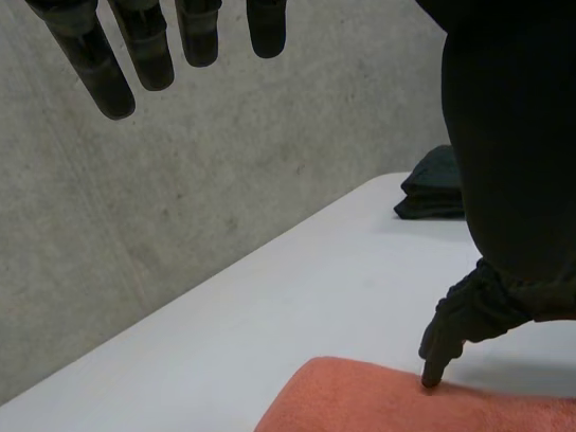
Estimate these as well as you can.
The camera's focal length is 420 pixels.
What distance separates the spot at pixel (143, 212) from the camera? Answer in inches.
approximately 28.6 in
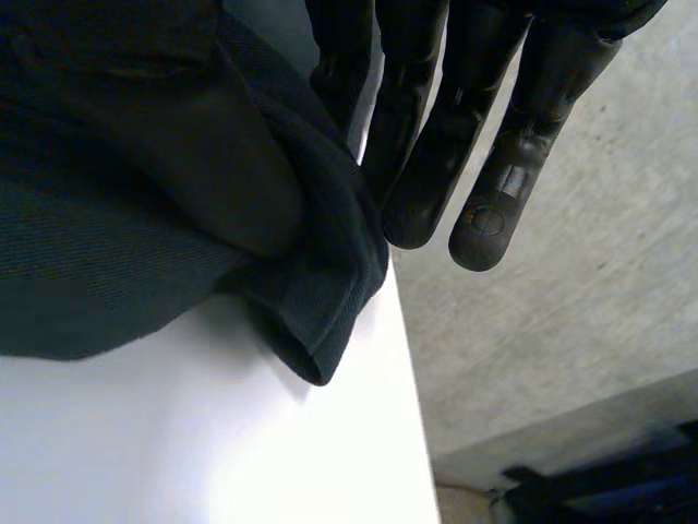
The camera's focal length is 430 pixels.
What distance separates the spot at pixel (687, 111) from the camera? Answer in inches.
approximately 21.9 in
